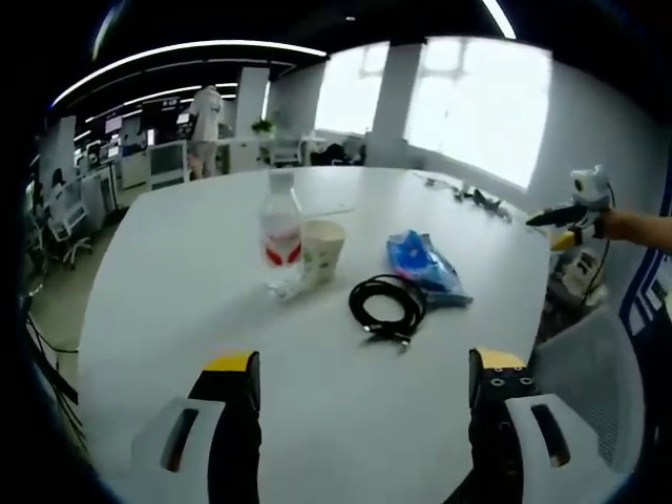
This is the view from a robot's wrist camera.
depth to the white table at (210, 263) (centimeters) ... 34
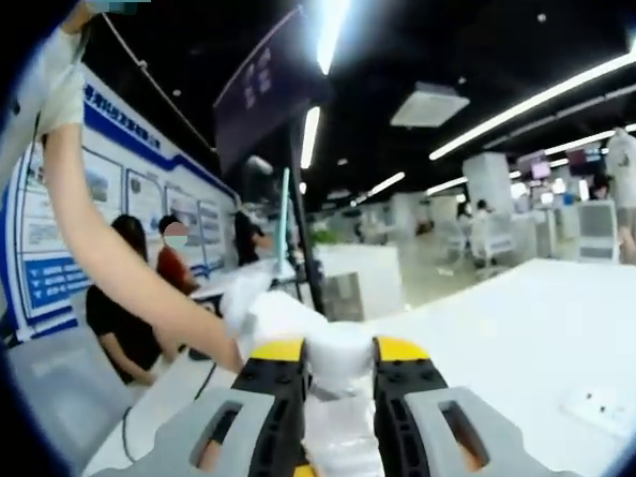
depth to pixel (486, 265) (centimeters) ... 247
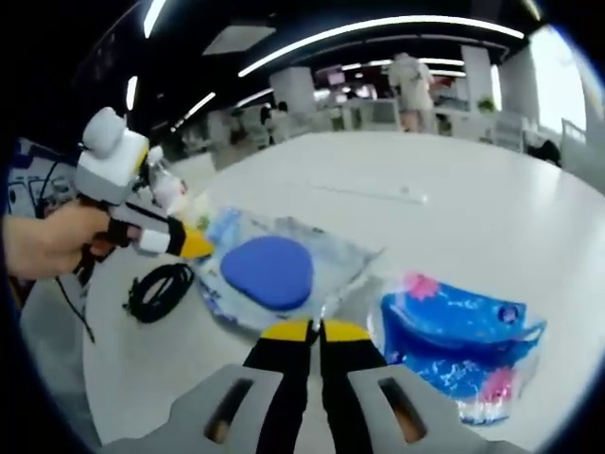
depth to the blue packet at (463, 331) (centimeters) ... 9
